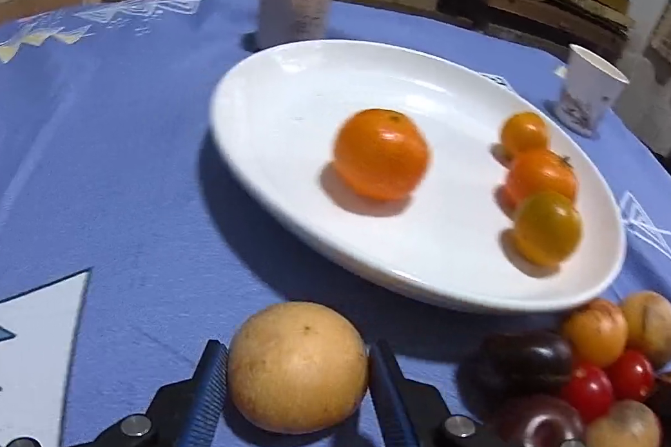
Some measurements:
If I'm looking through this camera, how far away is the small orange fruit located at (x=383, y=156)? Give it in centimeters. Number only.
17.1
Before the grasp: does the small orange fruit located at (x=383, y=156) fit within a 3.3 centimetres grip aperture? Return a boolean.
false
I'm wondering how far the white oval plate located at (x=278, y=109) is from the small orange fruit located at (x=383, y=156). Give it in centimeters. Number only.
9.3
